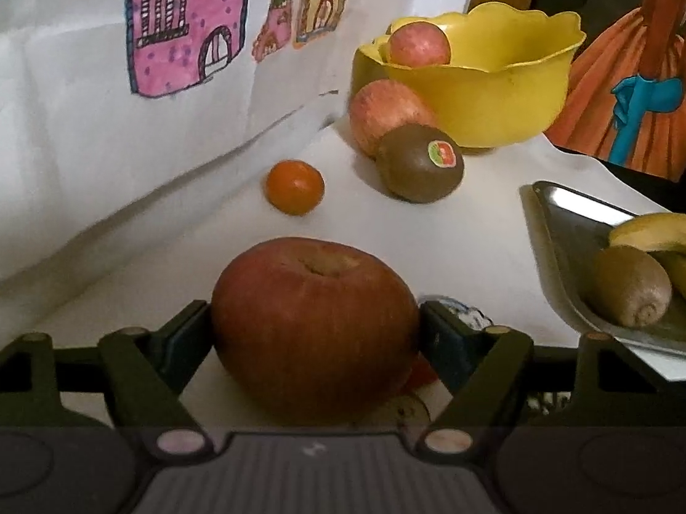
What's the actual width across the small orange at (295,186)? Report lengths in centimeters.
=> 3.4 cm
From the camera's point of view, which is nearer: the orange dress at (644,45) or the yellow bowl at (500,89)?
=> the yellow bowl
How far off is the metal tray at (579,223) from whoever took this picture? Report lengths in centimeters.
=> 36.0 cm
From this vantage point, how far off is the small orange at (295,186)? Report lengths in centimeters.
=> 25.7 cm
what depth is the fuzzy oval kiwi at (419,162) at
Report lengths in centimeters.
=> 29.1 cm
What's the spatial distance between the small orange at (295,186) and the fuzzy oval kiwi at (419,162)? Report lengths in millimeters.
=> 87 mm
